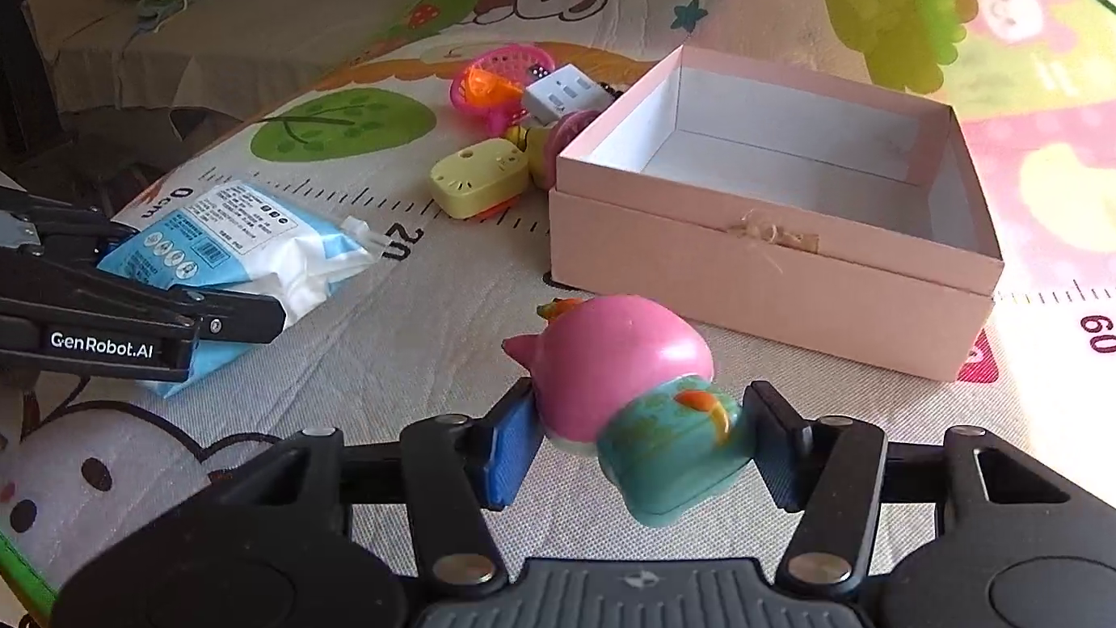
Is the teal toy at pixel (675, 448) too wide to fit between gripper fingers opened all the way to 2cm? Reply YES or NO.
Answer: YES
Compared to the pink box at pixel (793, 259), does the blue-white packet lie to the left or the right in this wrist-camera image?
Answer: left
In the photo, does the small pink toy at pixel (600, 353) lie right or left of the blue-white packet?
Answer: right
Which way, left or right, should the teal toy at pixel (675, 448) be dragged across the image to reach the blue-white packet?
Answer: left
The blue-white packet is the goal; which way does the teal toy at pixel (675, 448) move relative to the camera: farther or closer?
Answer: farther
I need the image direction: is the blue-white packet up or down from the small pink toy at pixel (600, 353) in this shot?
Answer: up
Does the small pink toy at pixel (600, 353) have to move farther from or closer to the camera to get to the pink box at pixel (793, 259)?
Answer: farther
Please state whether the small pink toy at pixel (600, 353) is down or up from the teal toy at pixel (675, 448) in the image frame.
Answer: up
